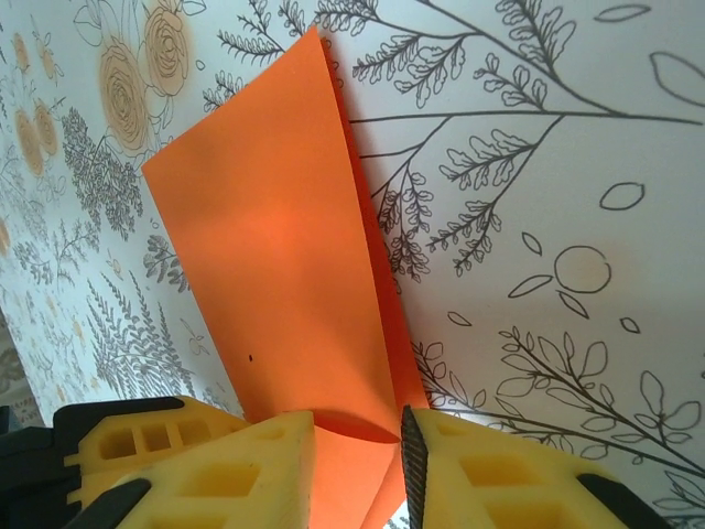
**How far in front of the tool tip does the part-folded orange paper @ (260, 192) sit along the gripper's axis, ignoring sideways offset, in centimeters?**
4.8 centimeters

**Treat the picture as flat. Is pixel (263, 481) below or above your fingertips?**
below

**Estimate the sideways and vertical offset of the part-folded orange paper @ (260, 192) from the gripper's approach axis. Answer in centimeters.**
2.7 centimeters left; 3.9 centimeters up

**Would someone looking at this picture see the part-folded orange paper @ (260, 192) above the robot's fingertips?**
yes

